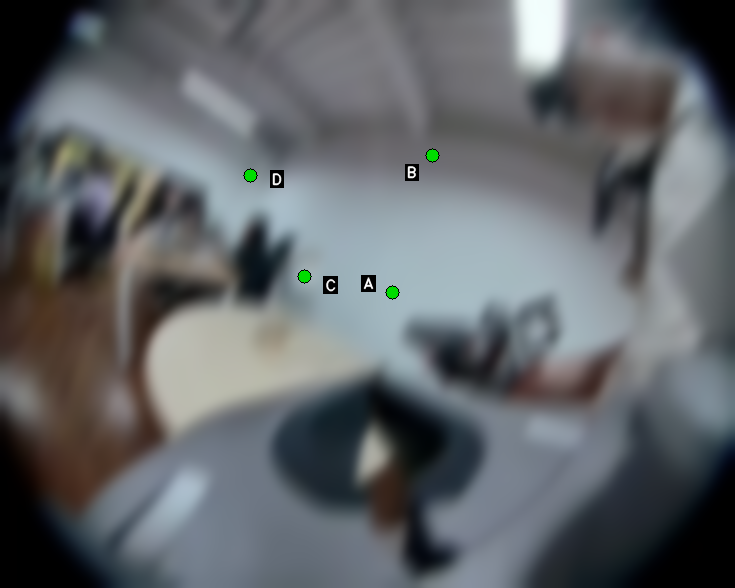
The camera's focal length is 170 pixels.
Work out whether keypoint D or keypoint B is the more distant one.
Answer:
Keypoint D
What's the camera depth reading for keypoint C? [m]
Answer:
Approx. 0.63 m
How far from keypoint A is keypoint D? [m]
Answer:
Approx. 3.72 m
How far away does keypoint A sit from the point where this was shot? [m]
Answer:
Approx. 1.33 m
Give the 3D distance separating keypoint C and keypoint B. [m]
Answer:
Approx. 1.67 m
